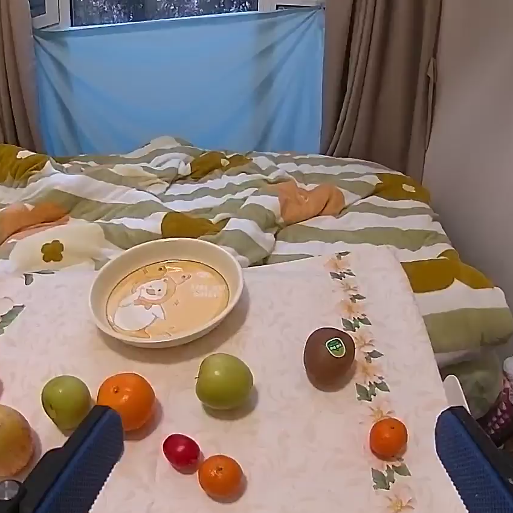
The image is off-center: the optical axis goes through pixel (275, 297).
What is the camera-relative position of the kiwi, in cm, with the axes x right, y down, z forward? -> [5.1, 4.7, 36.8]
